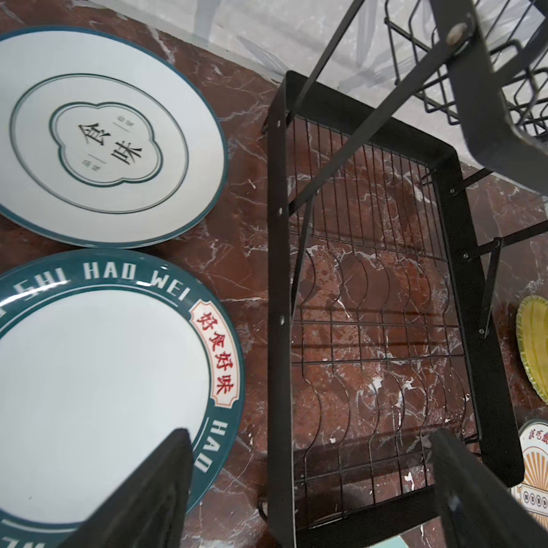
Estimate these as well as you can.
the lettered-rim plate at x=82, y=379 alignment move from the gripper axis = left: 16.9cm / down: 7.8cm
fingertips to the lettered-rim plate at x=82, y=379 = 21.4cm
